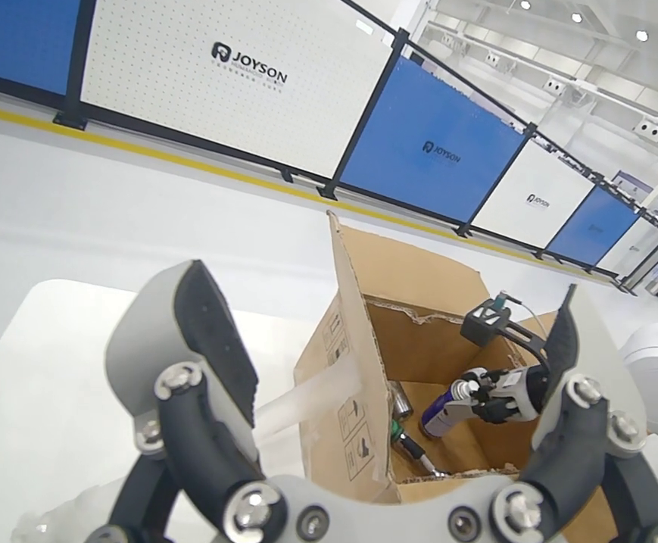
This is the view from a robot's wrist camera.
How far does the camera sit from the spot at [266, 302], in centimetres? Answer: The spot at [266, 302] sits about 156.0 centimetres away.
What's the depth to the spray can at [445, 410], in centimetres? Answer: Somewhere near 48.4 centimetres.
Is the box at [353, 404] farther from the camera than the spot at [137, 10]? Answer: no
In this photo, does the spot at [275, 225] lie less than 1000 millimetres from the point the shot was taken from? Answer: no
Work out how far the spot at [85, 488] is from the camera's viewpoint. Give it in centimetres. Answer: It's roughly 34.4 centimetres from the lens.
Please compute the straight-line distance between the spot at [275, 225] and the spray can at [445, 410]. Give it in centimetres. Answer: roughly 172.0 centimetres
